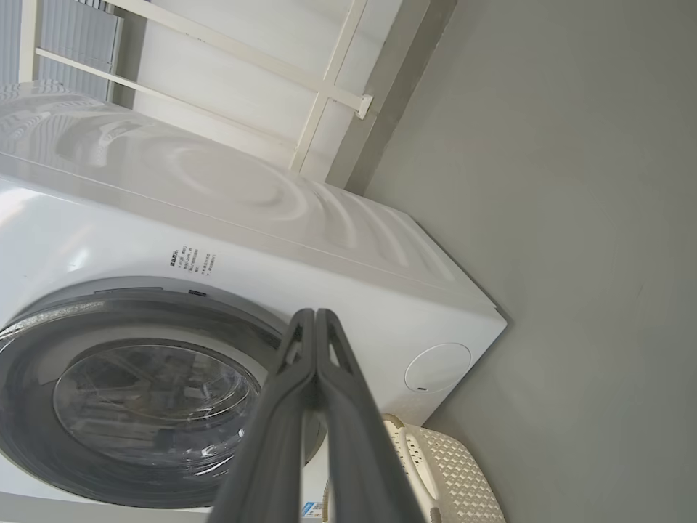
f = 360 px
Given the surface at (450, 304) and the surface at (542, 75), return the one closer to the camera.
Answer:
The surface at (450, 304)
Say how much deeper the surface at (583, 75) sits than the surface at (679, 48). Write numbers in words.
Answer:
One hundred thirteen millimetres
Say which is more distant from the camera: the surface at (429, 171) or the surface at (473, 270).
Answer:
The surface at (429, 171)
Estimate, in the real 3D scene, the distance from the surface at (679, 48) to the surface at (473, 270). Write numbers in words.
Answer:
Three hundred seventy-four millimetres
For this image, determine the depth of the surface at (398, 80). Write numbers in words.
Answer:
Nine hundred forty-nine millimetres
